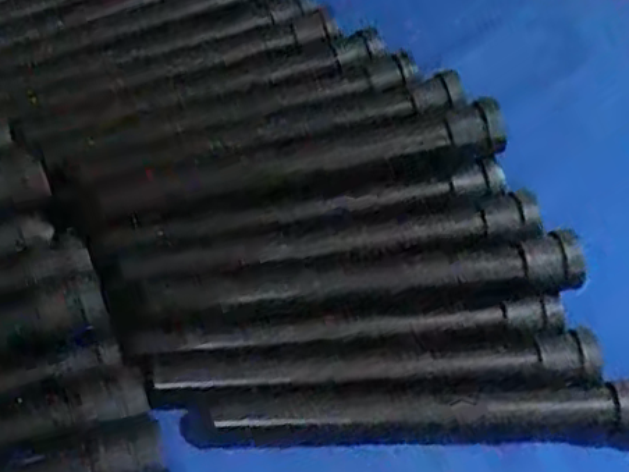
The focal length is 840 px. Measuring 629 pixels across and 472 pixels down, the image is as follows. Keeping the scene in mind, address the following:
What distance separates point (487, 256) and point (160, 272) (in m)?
0.189

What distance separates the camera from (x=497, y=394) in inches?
18.00

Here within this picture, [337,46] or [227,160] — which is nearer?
[227,160]

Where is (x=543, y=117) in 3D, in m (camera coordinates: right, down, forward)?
(0.146, -0.076, 0.538)

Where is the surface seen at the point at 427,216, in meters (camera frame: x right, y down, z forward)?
(0.068, -0.012, 0.501)

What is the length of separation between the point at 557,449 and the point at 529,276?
97 mm

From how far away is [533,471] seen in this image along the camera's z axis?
43.5 cm

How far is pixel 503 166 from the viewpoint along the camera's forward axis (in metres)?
0.512

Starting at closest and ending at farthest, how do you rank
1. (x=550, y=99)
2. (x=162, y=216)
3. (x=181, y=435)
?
(x=181, y=435) < (x=162, y=216) < (x=550, y=99)

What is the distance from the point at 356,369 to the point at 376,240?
3.09 inches

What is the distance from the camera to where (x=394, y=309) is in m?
0.482

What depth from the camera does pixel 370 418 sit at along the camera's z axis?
451mm

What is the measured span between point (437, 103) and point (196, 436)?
251 mm

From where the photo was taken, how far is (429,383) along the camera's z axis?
1.518ft

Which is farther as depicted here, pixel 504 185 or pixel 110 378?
pixel 504 185

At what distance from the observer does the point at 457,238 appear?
494mm

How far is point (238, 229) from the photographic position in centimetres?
48.6

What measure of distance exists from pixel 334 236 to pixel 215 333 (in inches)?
3.59

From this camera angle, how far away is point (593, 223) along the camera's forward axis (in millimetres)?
501

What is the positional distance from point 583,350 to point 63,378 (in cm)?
28.5

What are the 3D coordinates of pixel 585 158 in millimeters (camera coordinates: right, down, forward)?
(170, -49, 532)

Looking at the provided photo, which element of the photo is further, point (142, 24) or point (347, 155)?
point (142, 24)

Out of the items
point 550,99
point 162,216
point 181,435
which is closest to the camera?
point 181,435
